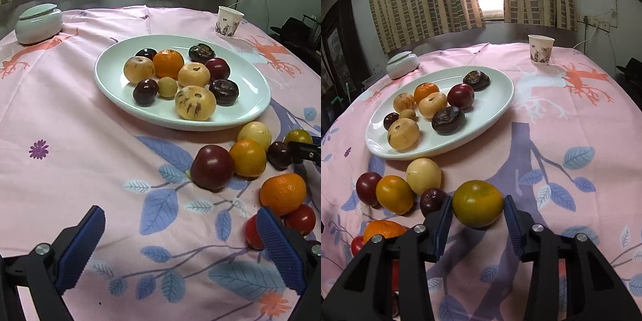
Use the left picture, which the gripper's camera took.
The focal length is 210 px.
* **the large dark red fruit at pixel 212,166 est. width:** 37 millimeters
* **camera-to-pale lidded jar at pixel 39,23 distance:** 337 millimeters
